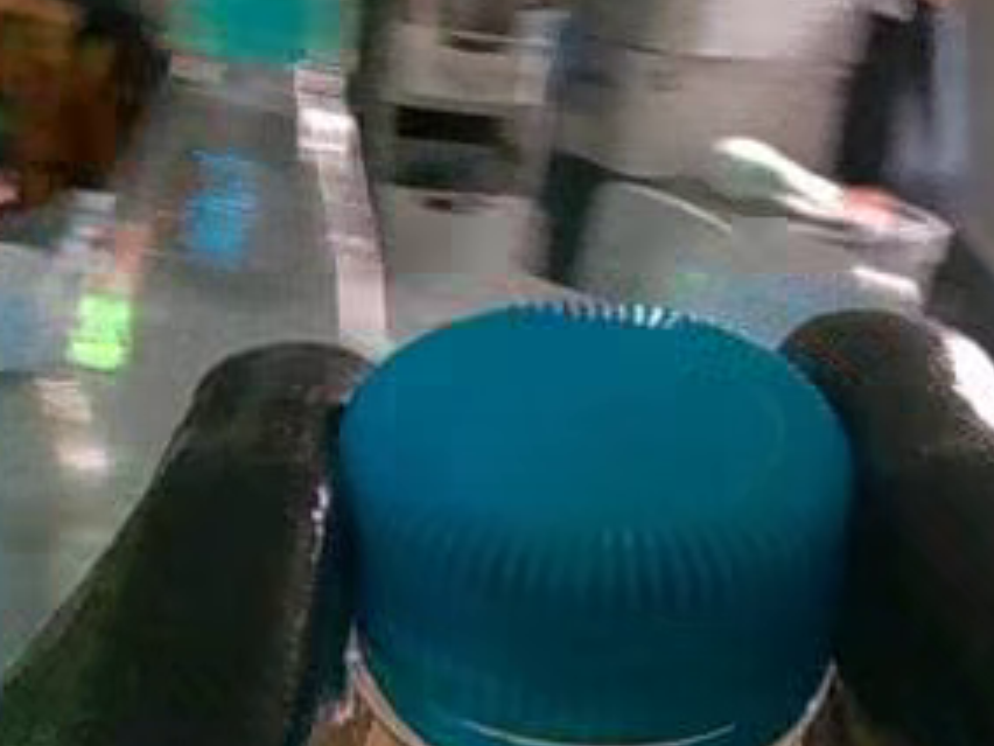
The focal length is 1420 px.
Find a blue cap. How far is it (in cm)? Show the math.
Position in the image: (596, 495)
Edge pixels: (355, 553), (841, 553)
Span in pixels = 841 − 355 = 486 px
Real span ≈ 2.7 cm
Depth = focal length × real span ÷ span in pixels = 1420 × 2.7 ÷ 486 = 7.9 cm
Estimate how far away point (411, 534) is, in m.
0.078
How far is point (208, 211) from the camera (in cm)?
28.0
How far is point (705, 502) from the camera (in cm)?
7.5
